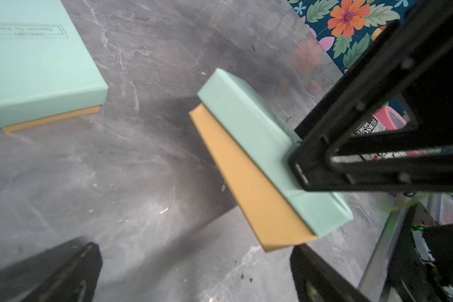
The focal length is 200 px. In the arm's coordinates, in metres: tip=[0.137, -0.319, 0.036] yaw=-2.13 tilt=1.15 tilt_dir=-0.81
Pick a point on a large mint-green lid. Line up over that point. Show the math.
Large mint-green lid: pixel (39, 76)
Spot straight below the gripper: (176, 259)
Offset right in the picture ~ -0.089 m
Offset up in the picture ~ 0.066 m
Picture right, in the arm's axes = (cos(yaw), sin(yaw)) = (cos(-2.13), sin(-2.13)) = (-0.531, -0.848)
Picture up, in the arm's axes = (-sin(yaw), cos(yaw)) = (0.848, -0.531)
Move = offset right * picture right + offset up * picture up = -0.089 * (-0.531, -0.848) + 0.066 * (0.848, -0.531) = (0.103, 0.040) m
New position = tip + move = (0.137, -0.319) + (0.103, 0.040) = (0.240, -0.279) m
Distance to move = sqrt(0.103**2 + 0.040**2) = 0.110 m
Lined up already (within 0.02 m)? 0.110 >= 0.02, so no
